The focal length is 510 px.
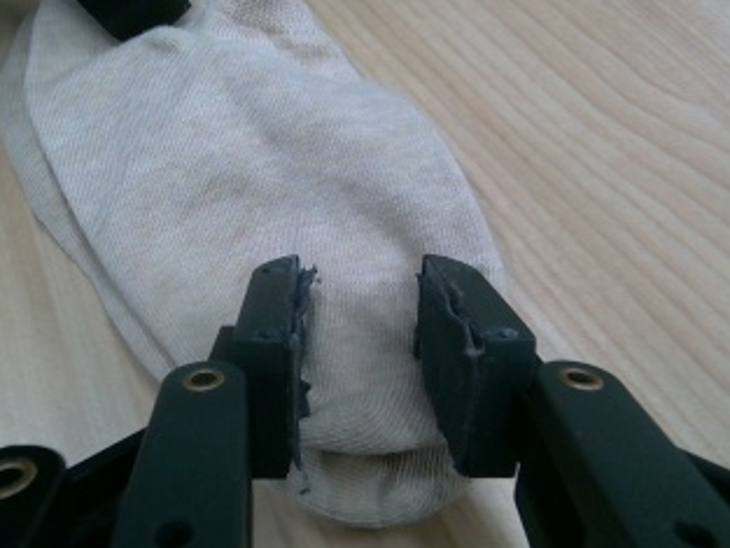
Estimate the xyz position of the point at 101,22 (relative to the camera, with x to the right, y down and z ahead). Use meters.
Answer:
(-0.075, -0.071, 0.136)

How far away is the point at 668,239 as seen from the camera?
0.419 feet

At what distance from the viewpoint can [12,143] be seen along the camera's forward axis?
14.4 centimetres

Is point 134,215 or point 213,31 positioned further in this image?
point 213,31

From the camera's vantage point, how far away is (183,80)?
0.419ft

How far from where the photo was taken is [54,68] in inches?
5.79

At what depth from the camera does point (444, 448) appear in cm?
8.7

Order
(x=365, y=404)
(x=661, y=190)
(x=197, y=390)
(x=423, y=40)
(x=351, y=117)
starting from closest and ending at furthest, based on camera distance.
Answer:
1. (x=197, y=390)
2. (x=365, y=404)
3. (x=351, y=117)
4. (x=661, y=190)
5. (x=423, y=40)

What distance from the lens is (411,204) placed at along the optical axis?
0.100 m

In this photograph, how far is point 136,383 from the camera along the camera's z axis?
0.110 m

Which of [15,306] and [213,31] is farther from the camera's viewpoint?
[213,31]

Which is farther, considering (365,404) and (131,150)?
(131,150)

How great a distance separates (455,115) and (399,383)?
0.290 feet

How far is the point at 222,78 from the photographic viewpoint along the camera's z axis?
5.01 inches

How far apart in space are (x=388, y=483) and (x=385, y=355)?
0.071ft

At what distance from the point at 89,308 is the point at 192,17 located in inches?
3.75

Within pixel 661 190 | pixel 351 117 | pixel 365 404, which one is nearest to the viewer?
pixel 365 404

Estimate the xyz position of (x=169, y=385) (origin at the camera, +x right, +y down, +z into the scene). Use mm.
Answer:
(-25, 15, 64)

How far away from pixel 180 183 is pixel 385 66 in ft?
0.263

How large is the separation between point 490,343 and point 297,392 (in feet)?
0.093

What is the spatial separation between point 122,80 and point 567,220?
0.402 ft

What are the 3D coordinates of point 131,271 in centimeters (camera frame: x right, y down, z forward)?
(-4.9, 0.0, 10.3)

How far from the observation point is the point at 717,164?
0.138 metres
